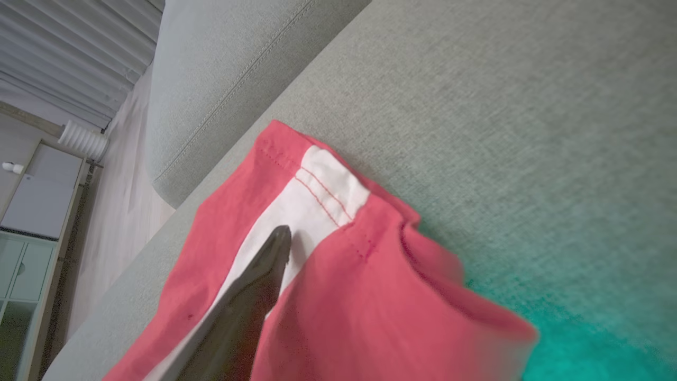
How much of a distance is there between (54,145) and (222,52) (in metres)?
2.912

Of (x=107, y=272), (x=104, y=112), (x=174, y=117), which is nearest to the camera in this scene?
(x=174, y=117)

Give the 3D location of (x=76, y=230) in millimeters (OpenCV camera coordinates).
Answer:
(-2300, 165, 2199)

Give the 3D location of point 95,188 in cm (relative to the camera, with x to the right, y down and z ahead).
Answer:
(-222.7, -21.1, 231.5)

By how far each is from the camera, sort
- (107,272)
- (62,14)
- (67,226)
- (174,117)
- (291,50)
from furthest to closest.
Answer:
1. (62,14)
2. (67,226)
3. (107,272)
4. (174,117)
5. (291,50)

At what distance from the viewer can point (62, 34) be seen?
2.329 meters

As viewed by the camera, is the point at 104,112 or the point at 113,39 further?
the point at 104,112

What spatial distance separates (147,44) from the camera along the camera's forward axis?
266.9cm

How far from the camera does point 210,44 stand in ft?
1.244

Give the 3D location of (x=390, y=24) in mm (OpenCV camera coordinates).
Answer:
(27, -100, 137)

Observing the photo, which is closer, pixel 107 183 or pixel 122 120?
pixel 107 183

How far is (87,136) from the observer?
8.079 ft

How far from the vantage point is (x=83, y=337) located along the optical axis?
10.21 inches

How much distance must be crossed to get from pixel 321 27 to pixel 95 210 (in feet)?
8.427

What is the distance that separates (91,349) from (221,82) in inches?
13.44

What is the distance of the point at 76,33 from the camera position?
2.370 m

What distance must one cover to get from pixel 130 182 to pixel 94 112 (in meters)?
2.178

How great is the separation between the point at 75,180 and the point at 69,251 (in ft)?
1.938

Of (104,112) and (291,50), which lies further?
(104,112)

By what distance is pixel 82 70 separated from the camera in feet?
8.514

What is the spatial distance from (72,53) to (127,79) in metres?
0.494

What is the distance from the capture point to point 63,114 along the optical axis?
2.695 meters

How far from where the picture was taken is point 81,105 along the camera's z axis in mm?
2814
